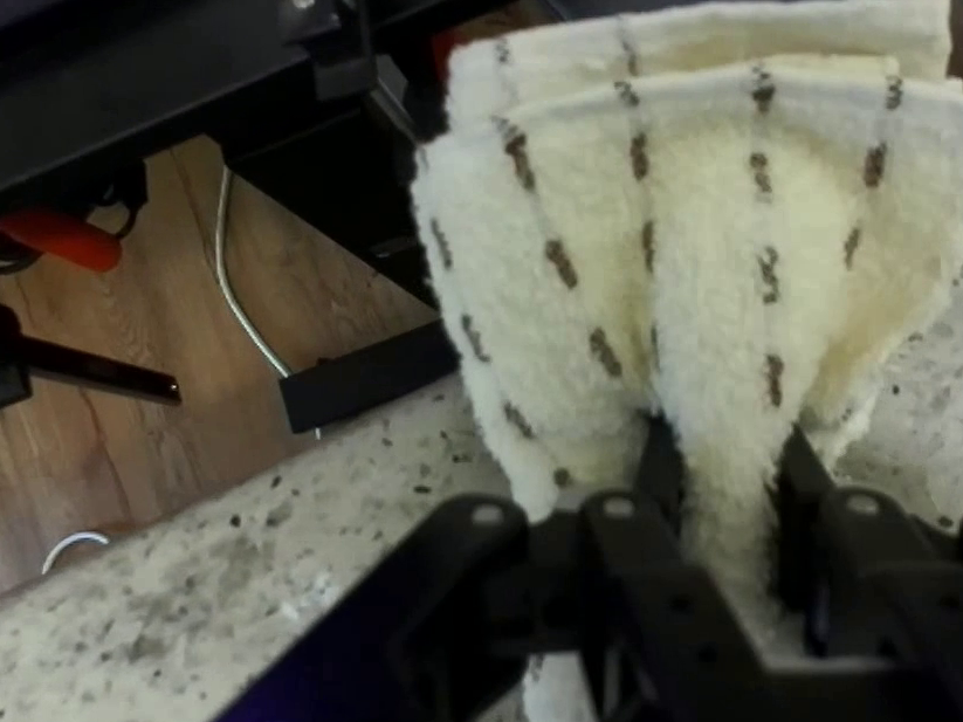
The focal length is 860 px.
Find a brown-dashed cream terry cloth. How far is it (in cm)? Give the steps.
Position in the image: (712, 186)
Edges: (449, 86), (895, 346)
Size in the image = sqrt((895 - 449)^2 + (346 - 86)^2) = 516 px
Real size: about 9.0 cm
Depth = focal length * real size / size in the image = 860 * 9.0 / 516 = 15.0 cm
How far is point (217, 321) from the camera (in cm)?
118.2
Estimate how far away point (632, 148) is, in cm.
14.1
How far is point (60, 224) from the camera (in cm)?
41.7
